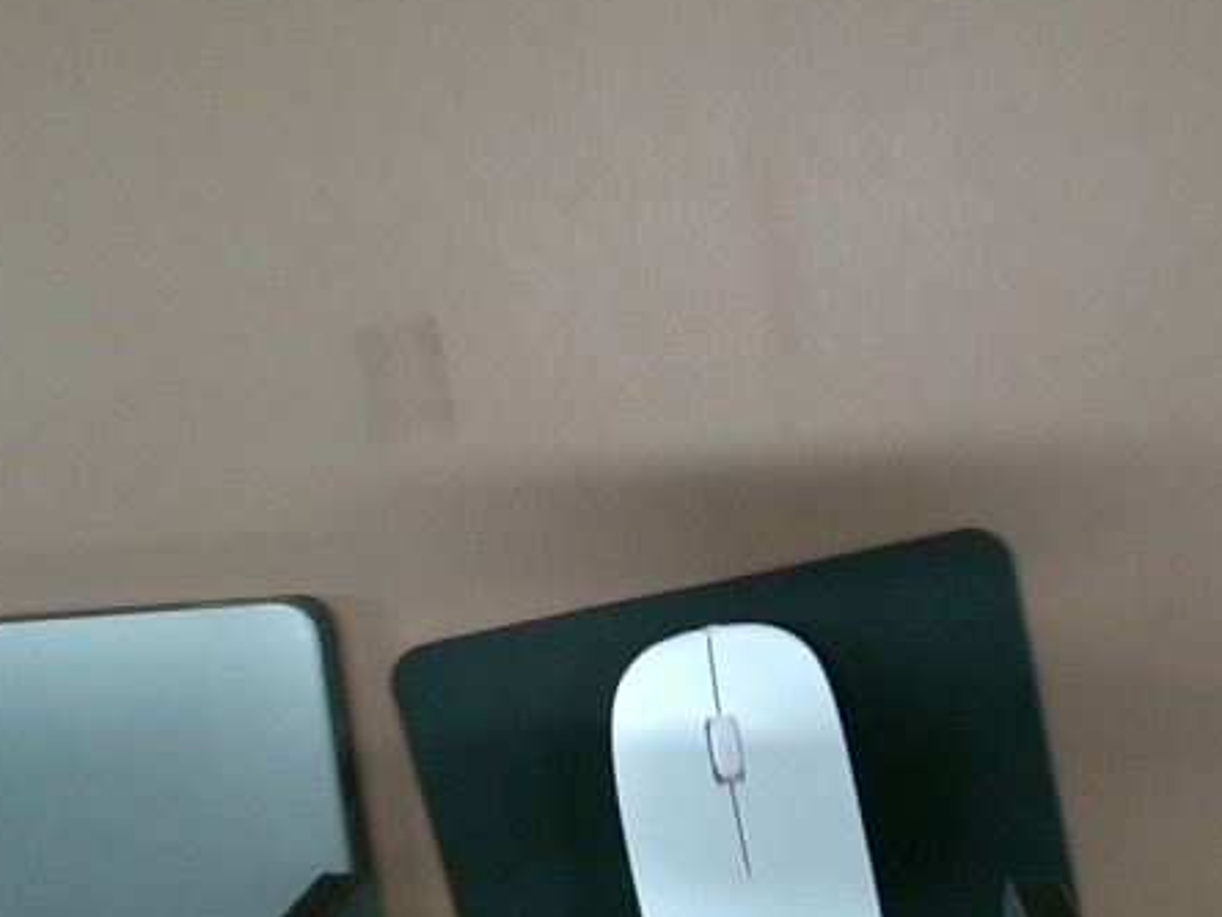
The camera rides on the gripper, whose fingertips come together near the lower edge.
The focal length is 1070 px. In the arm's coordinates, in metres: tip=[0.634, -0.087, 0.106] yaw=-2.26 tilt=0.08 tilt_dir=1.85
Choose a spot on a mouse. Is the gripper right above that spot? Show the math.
Mouse: at (730, 750)
Spot straight below the gripper: (738, 681)
Gap right in the image: about -0.002 m
Gap up in the image: about -0.016 m
Image right, in the arm's axes = (cos(yaw), sin(yaw)) = (cos(-2.26), sin(-2.26)) = (-0.636, -0.772)
Image up, in the arm's axes = (-sin(yaw), cos(yaw)) = (0.772, -0.636)
Move = gap right * image right + gap up * image up = -0.002 * (-0.636, -0.772) + (-0.016) * (0.772, -0.636) = (-0.011, 0.012) m
New position = tip + move = (0.634, -0.087) + (-0.011, 0.012) = (0.623, -0.075) m
Distance to move = sqrt((-0.011)^2 + 0.012^2) = 0.016 m
Lined up (within 0.02 m)? 0.016 < 0.02, so yes
